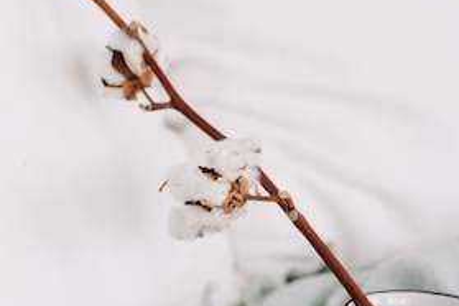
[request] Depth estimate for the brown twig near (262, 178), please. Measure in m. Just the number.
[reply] 0.875
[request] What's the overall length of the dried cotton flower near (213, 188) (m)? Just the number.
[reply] 0.065
